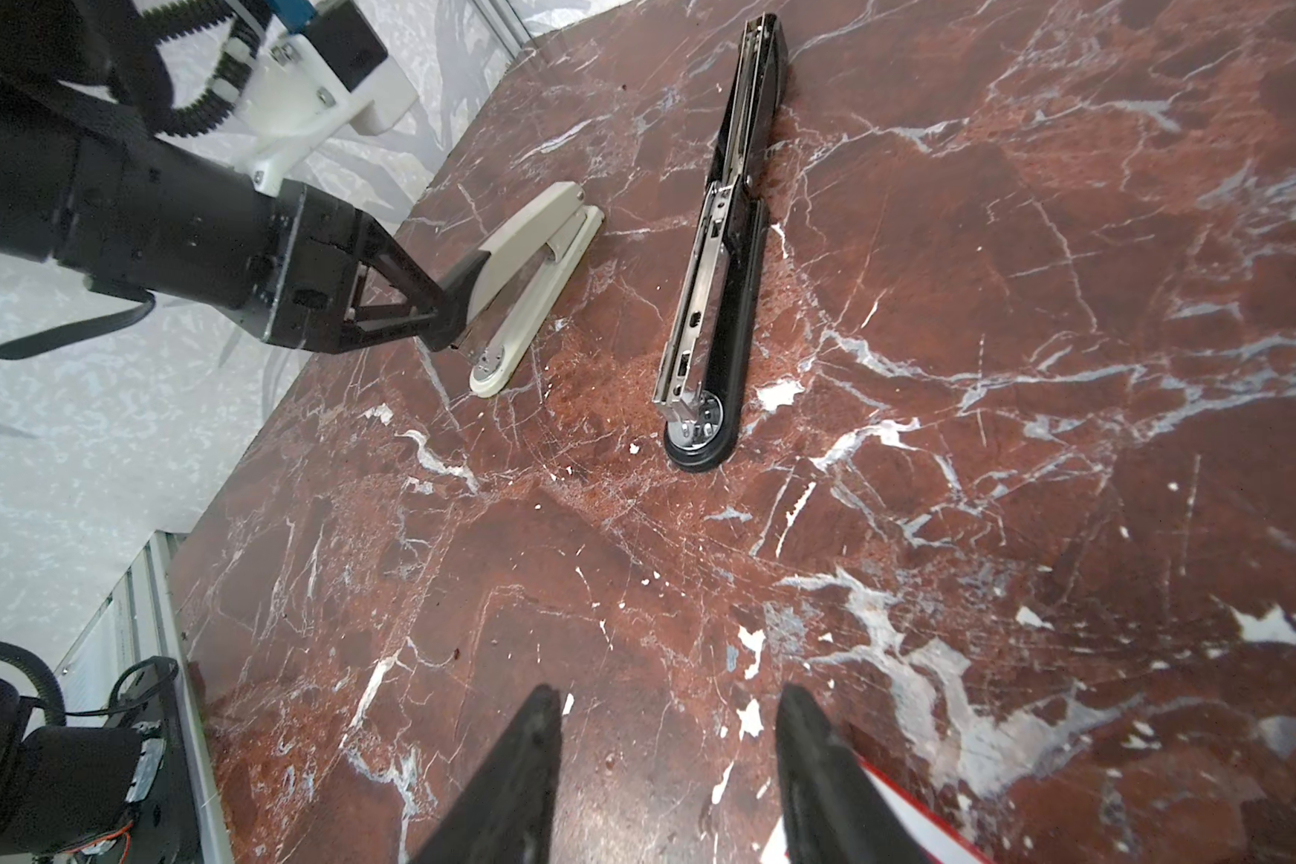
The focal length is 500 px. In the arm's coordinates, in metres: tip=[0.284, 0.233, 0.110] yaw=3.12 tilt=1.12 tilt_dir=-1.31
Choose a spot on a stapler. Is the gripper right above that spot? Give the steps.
Stapler: pixel (697, 397)
Where the gripper would land: (810, 734)
Error right in the image ≈ -0.022 m
Error up in the image ≈ 0.121 m
Image right, in the arm's axes = (cos(yaw), sin(yaw)) = (cos(3.12), sin(3.12)) = (-1.000, 0.022)
Image up, in the arm's axes = (-sin(yaw), cos(yaw)) = (-0.022, -1.000)
Move = error right × image right + error up × image up = -0.022 × (-1.000, 0.022) + 0.121 × (-0.022, -1.000) = (0.019, -0.121) m
Target = tip + move = (0.284, 0.233) + (0.019, -0.121) = (0.303, 0.112) m
Distance to move = √(0.019² + (-0.121)²) = 0.122 m
Lined up (within 0.02 m)? 0.122 ≥ 0.02, so no
